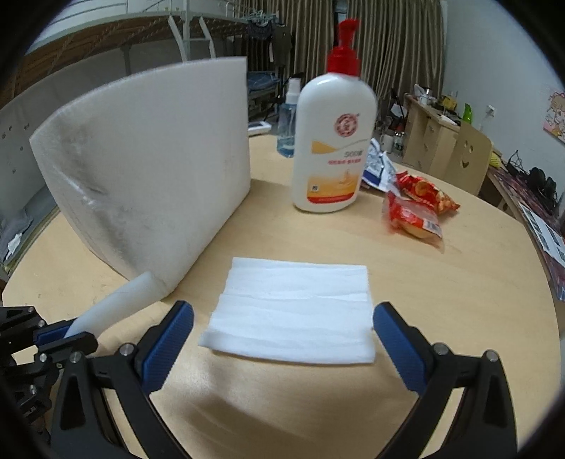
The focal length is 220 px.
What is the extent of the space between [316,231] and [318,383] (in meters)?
0.14

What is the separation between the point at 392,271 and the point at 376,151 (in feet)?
0.65

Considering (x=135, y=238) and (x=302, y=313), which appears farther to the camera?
(x=302, y=313)

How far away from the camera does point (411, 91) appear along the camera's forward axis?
210.3 cm

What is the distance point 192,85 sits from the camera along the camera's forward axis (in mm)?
105

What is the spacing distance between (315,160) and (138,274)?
0.552 feet

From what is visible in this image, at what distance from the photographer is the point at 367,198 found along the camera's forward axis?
0.25m

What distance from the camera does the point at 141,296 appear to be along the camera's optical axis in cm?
11.7

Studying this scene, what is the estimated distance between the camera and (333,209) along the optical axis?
0.23m

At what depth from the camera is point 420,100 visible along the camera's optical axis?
149.6 cm

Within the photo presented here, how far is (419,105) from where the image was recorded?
4.545 ft

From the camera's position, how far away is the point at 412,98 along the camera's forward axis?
1.72 m

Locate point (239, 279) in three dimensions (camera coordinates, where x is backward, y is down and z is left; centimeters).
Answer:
(-16.5, 3.0, 3.4)

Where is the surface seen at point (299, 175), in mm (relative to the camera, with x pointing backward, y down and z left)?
(-199, -61, -16)

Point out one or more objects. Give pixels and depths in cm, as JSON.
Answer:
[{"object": "small blue spray bottle", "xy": [287, 123], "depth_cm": 29.4}]

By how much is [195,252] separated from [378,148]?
29.4cm

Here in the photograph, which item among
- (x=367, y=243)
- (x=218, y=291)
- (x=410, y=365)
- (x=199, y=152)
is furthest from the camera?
(x=367, y=243)

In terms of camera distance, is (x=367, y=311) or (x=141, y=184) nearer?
(x=141, y=184)
